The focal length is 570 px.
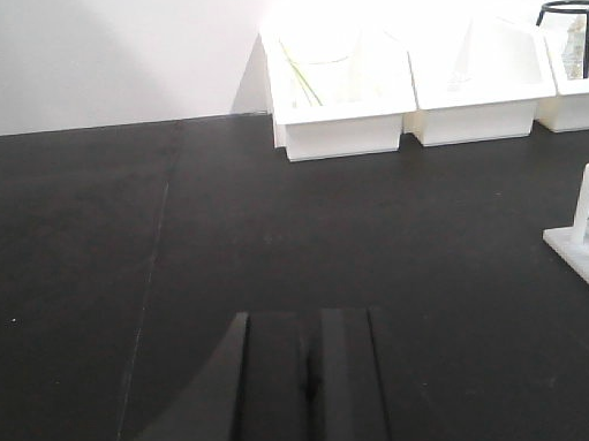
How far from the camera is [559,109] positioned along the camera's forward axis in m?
0.65

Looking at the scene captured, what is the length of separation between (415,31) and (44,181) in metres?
0.53

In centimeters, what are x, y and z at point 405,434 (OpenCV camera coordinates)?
(1.5, 2.9, 7.8)

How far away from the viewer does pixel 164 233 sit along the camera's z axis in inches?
20.60

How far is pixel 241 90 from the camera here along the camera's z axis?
818 millimetres

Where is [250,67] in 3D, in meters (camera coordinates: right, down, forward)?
(-0.062, -0.219, 0.804)

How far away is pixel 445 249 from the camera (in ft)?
1.52

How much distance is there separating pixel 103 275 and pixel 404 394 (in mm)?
417

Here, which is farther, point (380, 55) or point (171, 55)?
point (171, 55)

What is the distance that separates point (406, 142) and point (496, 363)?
37.9cm

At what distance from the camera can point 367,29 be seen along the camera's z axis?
764mm

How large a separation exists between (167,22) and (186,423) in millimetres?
763

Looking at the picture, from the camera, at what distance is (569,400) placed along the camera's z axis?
316 millimetres

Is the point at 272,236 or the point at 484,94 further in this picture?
the point at 484,94

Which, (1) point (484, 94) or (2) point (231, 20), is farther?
(2) point (231, 20)

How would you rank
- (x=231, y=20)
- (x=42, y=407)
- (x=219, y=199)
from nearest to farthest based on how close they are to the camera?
1. (x=42, y=407)
2. (x=219, y=199)
3. (x=231, y=20)

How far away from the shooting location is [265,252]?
18.86 inches

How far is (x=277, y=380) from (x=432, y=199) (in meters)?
0.47

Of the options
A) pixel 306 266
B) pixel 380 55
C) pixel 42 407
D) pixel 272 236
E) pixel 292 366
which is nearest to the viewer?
pixel 292 366

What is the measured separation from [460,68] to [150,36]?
0.44 metres

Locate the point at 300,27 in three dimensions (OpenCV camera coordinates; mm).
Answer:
(8, -269, 783)

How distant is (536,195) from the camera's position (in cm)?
53.4

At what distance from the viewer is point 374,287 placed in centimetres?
42.3
